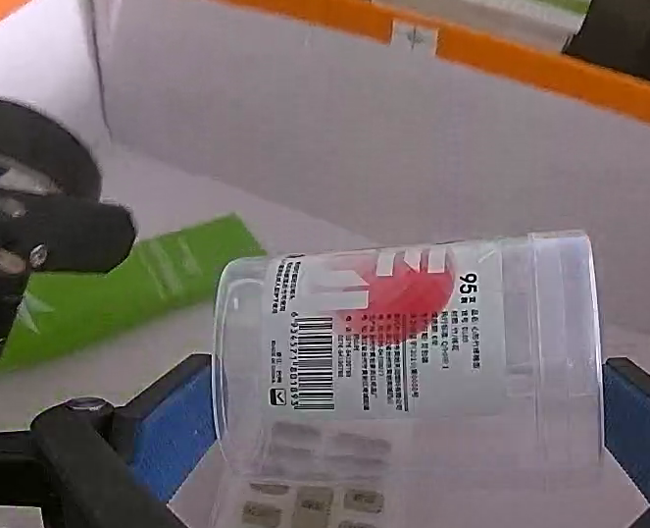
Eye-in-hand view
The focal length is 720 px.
What's nearer the camera in this picture, the blister pack at (x=316, y=510) or the spot at (x=160, y=237)?
=> The blister pack at (x=316, y=510).
Along the viewing direction, how far away is the spot at (x=536, y=313)?
=> Approx. 126mm.
Say the depth of the box at (x=629, y=83).
=> Approx. 195mm.
Does the camera see the spot at (x=578, y=355) from a shorter distance than the green packet at (x=139, y=280)? (yes/no)
=> Yes.
